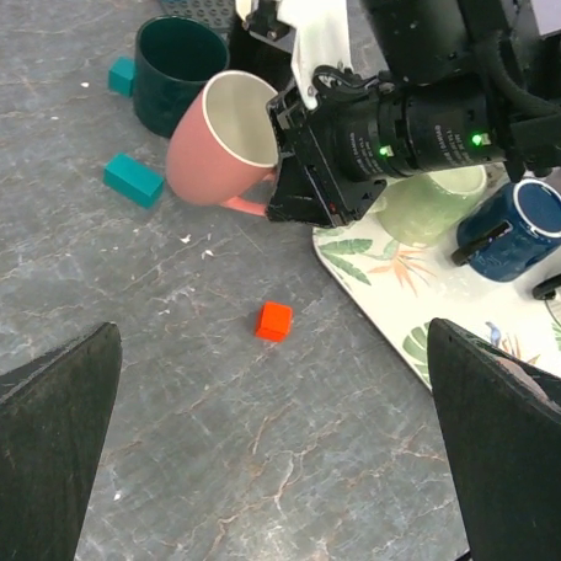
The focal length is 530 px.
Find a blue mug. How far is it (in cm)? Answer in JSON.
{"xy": [514, 229], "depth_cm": 52.4}
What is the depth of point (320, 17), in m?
0.314
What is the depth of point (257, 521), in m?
0.411
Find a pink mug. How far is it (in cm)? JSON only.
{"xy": [222, 158], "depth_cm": 39.5}
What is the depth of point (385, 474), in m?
0.459
